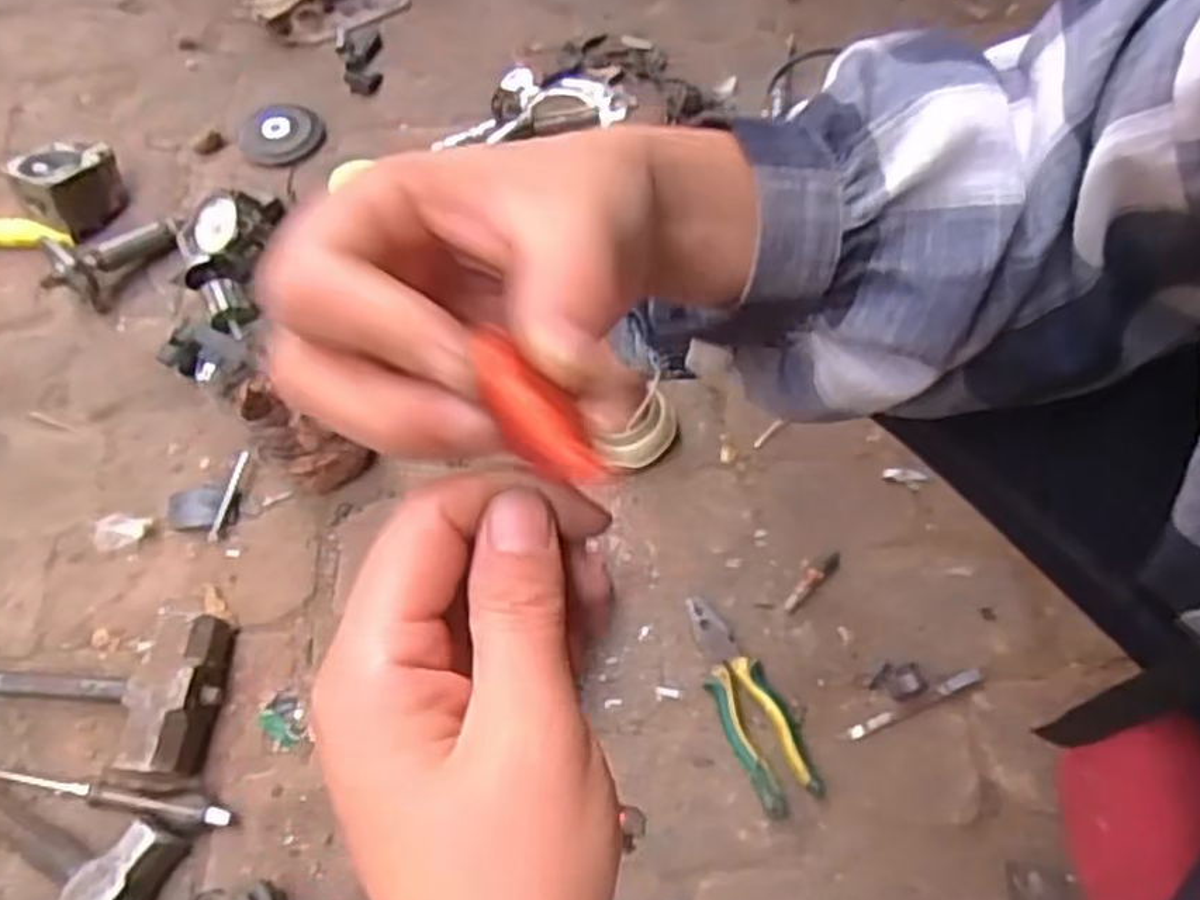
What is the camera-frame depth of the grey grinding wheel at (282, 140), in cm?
103.4
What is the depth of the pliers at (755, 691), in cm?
79.7
